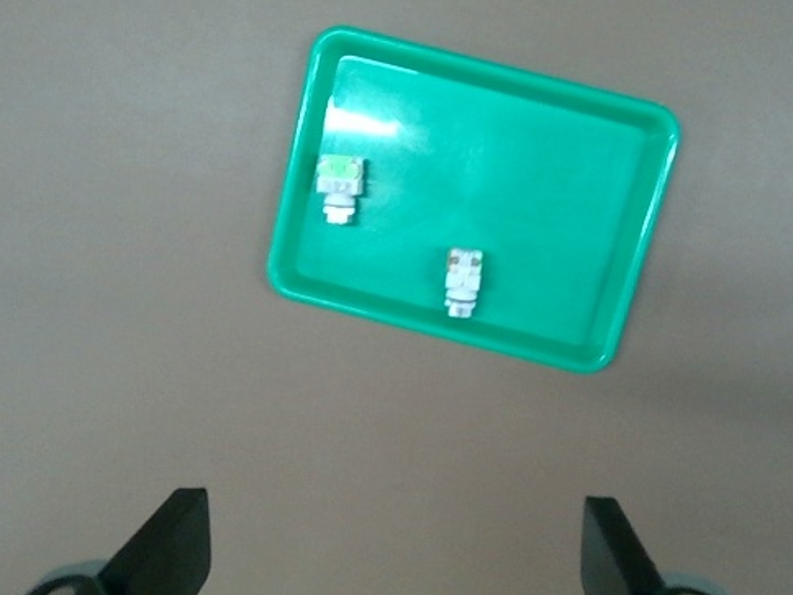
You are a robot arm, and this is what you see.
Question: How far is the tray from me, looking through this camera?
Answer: Looks like 60.1 centimetres.

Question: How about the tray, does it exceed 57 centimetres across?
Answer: no

